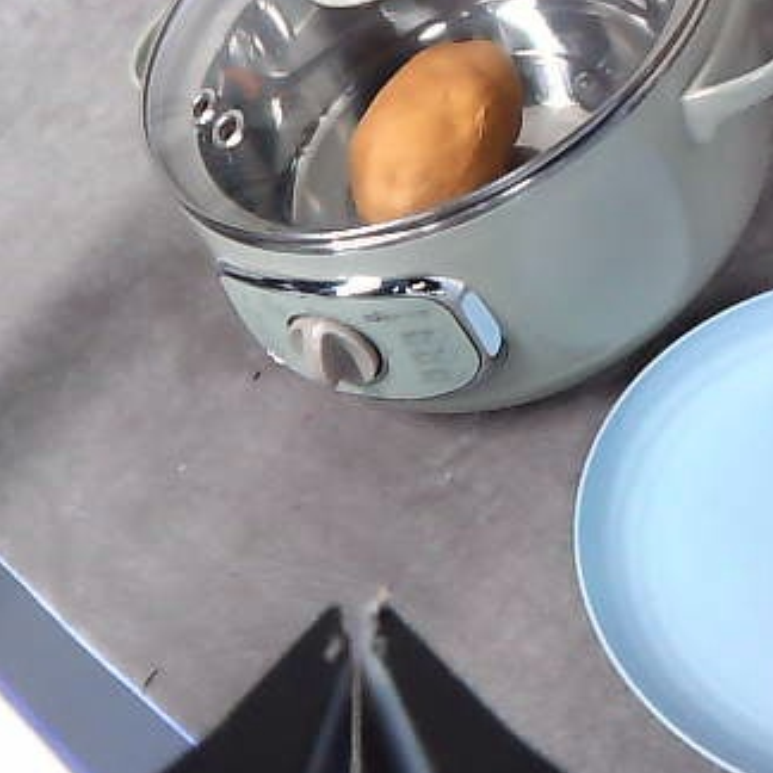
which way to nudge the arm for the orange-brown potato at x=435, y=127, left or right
right

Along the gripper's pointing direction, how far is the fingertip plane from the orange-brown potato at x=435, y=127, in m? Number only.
0.335

